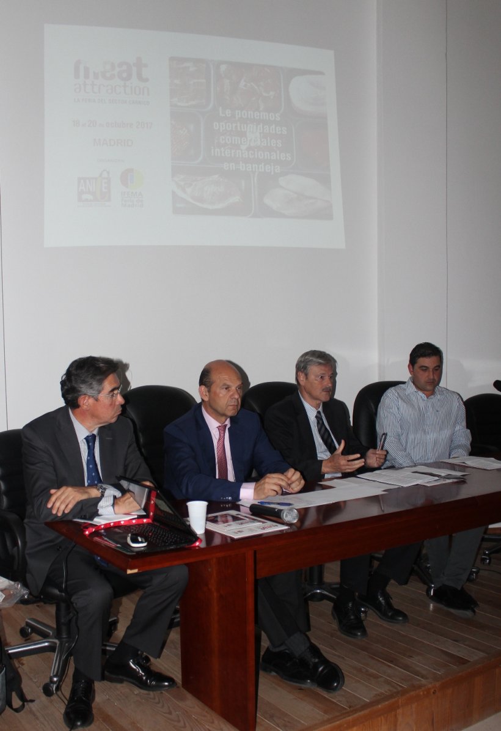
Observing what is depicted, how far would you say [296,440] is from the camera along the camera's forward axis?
350 centimetres

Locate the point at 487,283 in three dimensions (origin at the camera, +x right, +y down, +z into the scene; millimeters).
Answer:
(1786, -615, 5227)

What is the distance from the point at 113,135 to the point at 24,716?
3.01 metres

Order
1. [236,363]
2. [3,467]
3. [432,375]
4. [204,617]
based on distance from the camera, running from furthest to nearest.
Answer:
[236,363] > [432,375] > [3,467] > [204,617]

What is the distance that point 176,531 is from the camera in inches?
84.4

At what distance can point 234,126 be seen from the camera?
14.3 ft

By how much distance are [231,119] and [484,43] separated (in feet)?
7.25

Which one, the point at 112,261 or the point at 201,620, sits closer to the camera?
the point at 201,620

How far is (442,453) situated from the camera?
12.4 feet

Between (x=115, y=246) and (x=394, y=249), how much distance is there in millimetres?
1969

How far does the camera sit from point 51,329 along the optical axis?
3.89 metres

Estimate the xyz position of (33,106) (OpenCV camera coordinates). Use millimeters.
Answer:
(-1198, -1431, 3822)

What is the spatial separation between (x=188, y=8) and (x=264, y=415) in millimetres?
2505

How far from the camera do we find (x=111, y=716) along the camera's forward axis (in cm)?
238

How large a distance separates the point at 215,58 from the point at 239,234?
1081 millimetres

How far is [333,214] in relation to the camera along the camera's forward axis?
4703 mm

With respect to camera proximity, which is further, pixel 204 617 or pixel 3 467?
pixel 3 467

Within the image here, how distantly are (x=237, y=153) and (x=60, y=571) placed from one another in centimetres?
286

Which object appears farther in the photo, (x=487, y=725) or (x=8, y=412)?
(x=8, y=412)

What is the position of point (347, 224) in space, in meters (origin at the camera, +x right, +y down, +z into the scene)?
(0.67, -0.98, 4.79)

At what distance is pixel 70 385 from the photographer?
2.65 metres

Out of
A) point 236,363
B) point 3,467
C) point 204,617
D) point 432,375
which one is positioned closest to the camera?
point 204,617

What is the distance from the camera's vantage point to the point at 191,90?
421 centimetres
